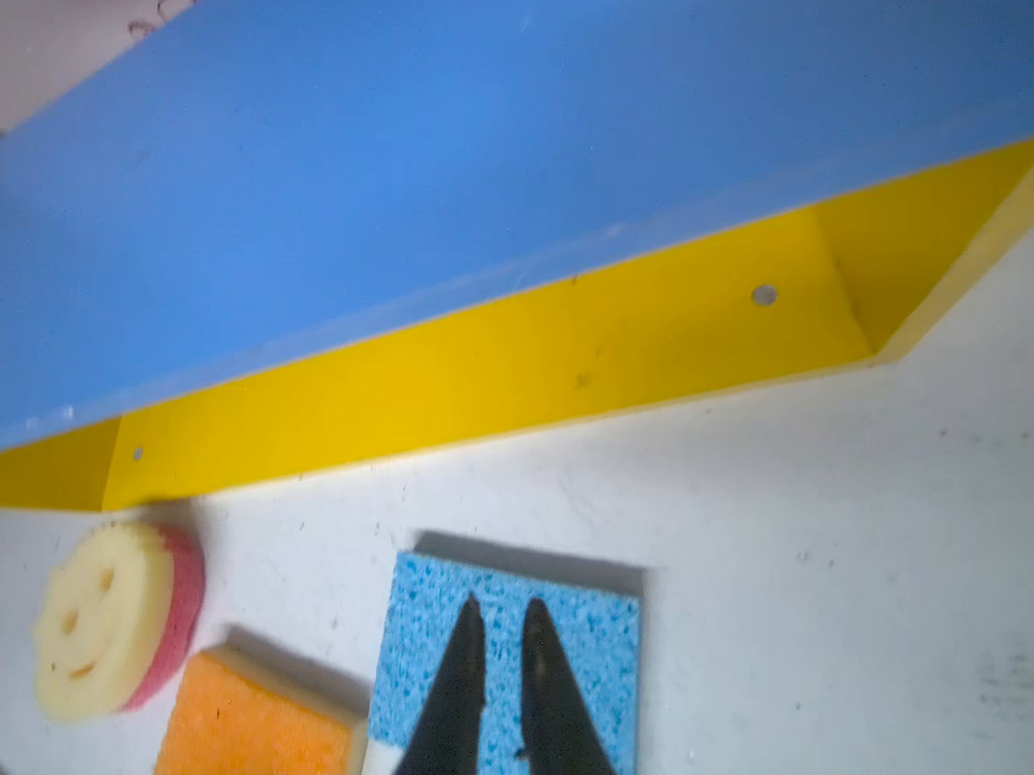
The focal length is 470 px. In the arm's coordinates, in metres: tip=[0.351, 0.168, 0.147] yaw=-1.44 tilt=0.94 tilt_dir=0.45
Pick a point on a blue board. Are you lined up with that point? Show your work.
Blue board: pixel (421, 125)
Going straight down, the gripper lands at: (611, 594)
Error right in the image: about -0.019 m
Error up in the image: about 0.119 m
Image right, in the arm's axes = (cos(yaw), sin(yaw)) = (cos(-1.44), sin(-1.44)) = (0.130, -0.991)
Image up, in the arm's axes = (-sin(yaw), cos(yaw)) = (0.991, 0.130)
Move = error right * image right + error up * image up = -0.019 * (0.130, -0.991) + 0.119 * (0.991, 0.130) = (0.115, 0.034) m
New position = tip + move = (0.351, 0.168) + (0.115, 0.034) = (0.466, 0.202) m
Distance to move = sqrt(0.115^2 + 0.034^2) = 0.120 m
Lined up (within 0.02 m)? 0.120 >= 0.02, so no
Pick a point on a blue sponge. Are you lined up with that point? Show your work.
Blue sponge: pixel (595, 616)
Going straight down, the gripper lands at: (611, 594)
Error right in the image: about -0.008 m
Error up in the image: about -0.008 m
Image right, in the arm's axes = (cos(yaw), sin(yaw)) = (cos(-1.44), sin(-1.44)) = (0.130, -0.991)
Image up, in the arm's axes = (-sin(yaw), cos(yaw)) = (0.991, 0.130)
Move = error right * image right + error up * image up = -0.008 * (0.130, -0.991) + (-0.008) * (0.991, 0.130) = (-0.009, 0.007) m
New position = tip + move = (0.351, 0.168) + (-0.009, 0.007) = (0.342, 0.175) m
Distance to move = sqrt((-0.009)^2 + 0.007^2) = 0.011 m
Lined up (within 0.02 m)? 0.011 < 0.02, so yes
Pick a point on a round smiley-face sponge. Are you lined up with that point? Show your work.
Round smiley-face sponge: pixel (126, 590)
Going straight down, the gripper lands at: (611, 594)
Error right in the image: about -0.289 m
Error up in the image: about 0.000 m
Image right, in the arm's axes = (cos(yaw), sin(yaw)) = (cos(-1.44), sin(-1.44)) = (0.130, -0.991)
Image up, in the arm's axes = (-sin(yaw), cos(yaw)) = (0.991, 0.130)
Move = error right * image right + error up * image up = -0.289 * (0.130, -0.991) + 0.000 * (0.991, 0.130) = (-0.038, 0.286) m
New position = tip + move = (0.351, 0.168) + (-0.038, 0.286) = (0.313, 0.454) m
Distance to move = sqrt((-0.038)^2 + 0.286^2) = 0.289 m
Lined up (within 0.02 m)? 0.289 >= 0.02, so no
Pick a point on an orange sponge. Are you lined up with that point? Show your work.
Orange sponge: pixel (253, 728)
Going straight down, the gripper lands at: (611, 594)
Error right in the image: about -0.191 m
Error up in the image: about -0.061 m
Image right, in the arm's axes = (cos(yaw), sin(yaw)) = (cos(-1.44), sin(-1.44)) = (0.130, -0.991)
Image up, in the arm's axes = (-sin(yaw), cos(yaw)) = (0.991, 0.130)
Move = error right * image right + error up * image up = -0.191 * (0.130, -0.991) + (-0.061) * (0.991, 0.130) = (-0.085, 0.181) m
New position = tip + move = (0.351, 0.168) + (-0.085, 0.181) = (0.266, 0.349) m
Distance to move = sqrt((-0.085)^2 + 0.181^2) = 0.200 m
Lined up (within 0.02 m)? 0.200 >= 0.02, so no
